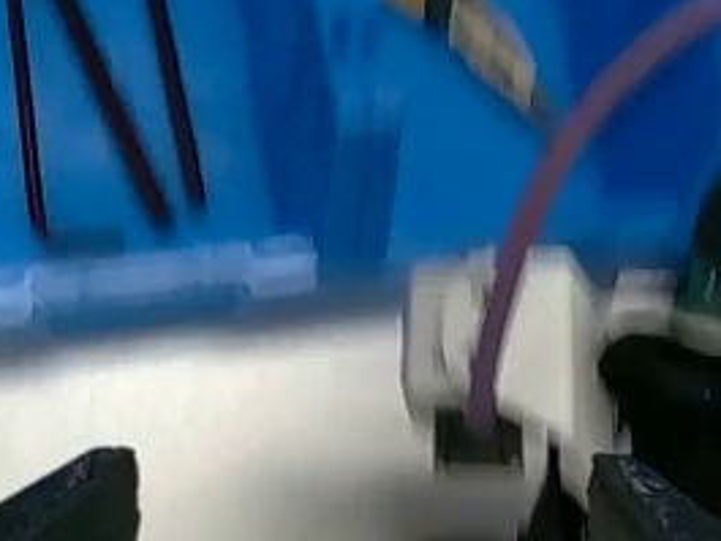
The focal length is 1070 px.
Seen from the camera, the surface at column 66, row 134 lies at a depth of 44 cm.
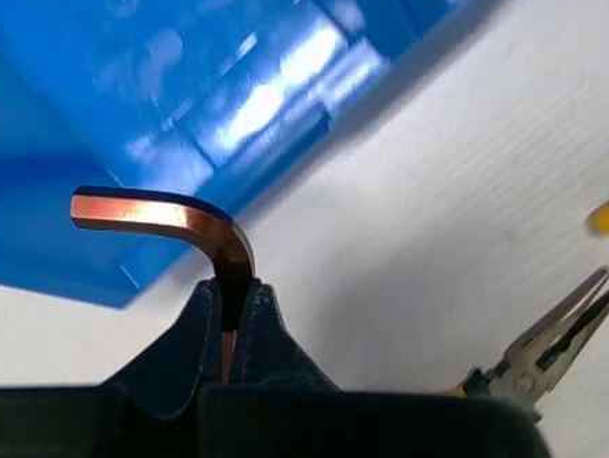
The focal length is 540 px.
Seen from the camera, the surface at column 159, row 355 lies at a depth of 9 cm.
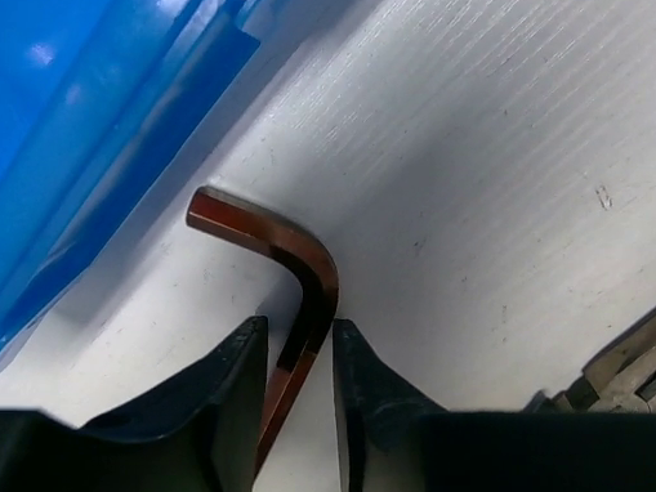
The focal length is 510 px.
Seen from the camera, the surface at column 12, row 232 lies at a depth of 8 cm.
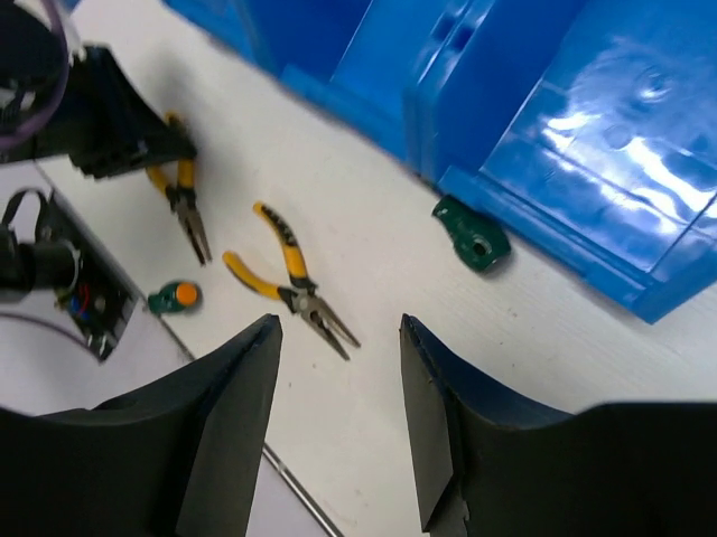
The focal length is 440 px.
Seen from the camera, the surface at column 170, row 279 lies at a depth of 48 cm.
